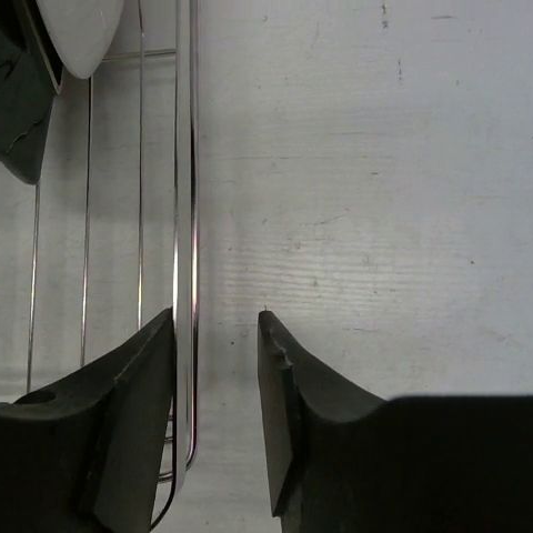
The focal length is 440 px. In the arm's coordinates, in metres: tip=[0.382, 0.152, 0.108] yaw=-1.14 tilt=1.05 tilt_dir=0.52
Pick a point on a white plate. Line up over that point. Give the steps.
White plate: at (81, 27)
Spot straight below the gripper: (248, 330)
Offset right in the image ≈ -0.053 m
Offset up in the image ≈ 0.112 m
Image right, in the arm's axes = (cos(yaw), sin(yaw)) = (cos(-1.14), sin(-1.14)) = (0.418, -0.909)
Image up, in the arm's axes = (-sin(yaw), cos(yaw)) = (0.909, 0.418)
Move = offset right * image right + offset up * image up = -0.053 * (0.418, -0.909) + 0.112 * (0.909, 0.418) = (0.080, 0.095) m
Target = tip + move = (0.382, 0.152) + (0.080, 0.095) = (0.462, 0.247) m
Length of the move = sqrt(0.080^2 + 0.095^2) = 0.124 m
Lined up before moving (within 0.02 m)? 0.124 >= 0.02, so no
